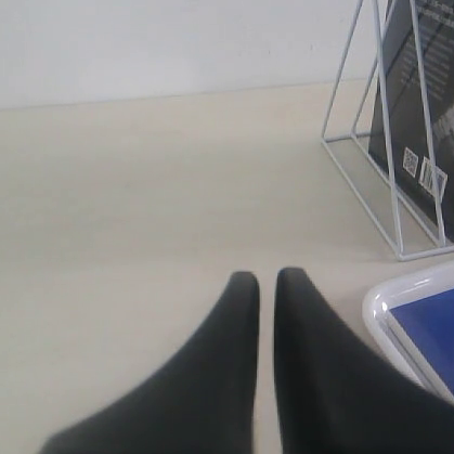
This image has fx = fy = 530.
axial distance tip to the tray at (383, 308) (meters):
0.210
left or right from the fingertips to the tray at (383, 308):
right
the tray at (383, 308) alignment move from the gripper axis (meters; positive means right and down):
0.077, 0.130
